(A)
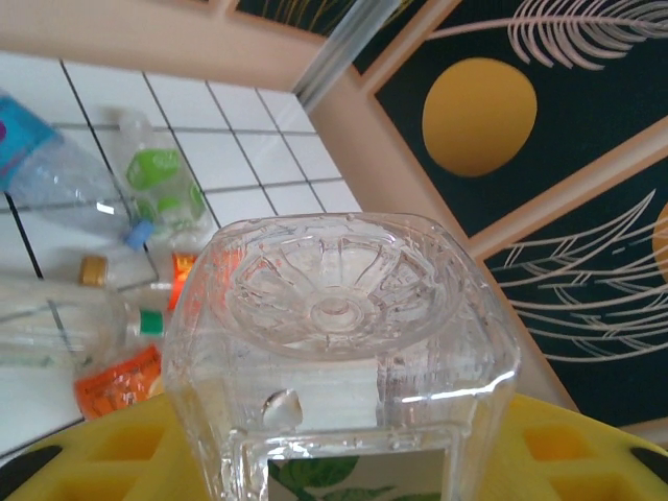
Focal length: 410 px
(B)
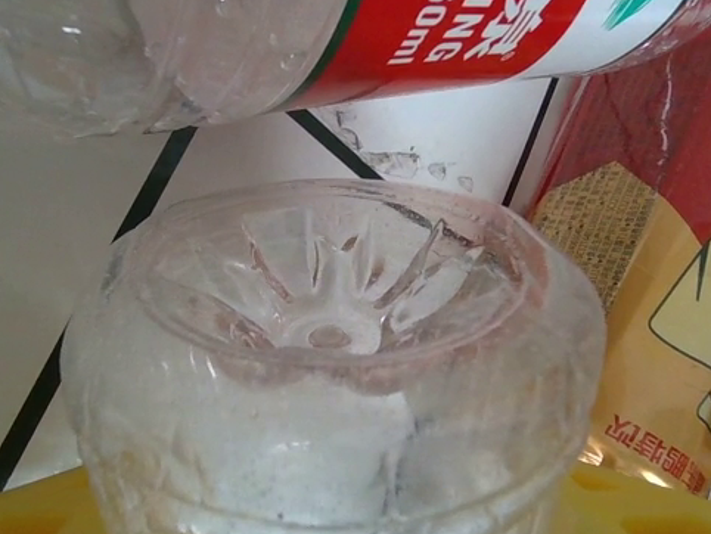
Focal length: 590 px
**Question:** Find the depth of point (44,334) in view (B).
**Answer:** Maybe 96 millimeters.

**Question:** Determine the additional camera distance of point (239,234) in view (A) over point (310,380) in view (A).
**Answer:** Point (239,234) in view (A) is 34 millimeters farther back.

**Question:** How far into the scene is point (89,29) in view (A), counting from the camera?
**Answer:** The depth is 481 millimeters.

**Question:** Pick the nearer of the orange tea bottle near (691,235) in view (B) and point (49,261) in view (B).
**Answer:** Point (49,261) in view (B) is the nearer one.

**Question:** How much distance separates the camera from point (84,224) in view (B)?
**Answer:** Roughly 98 millimeters.

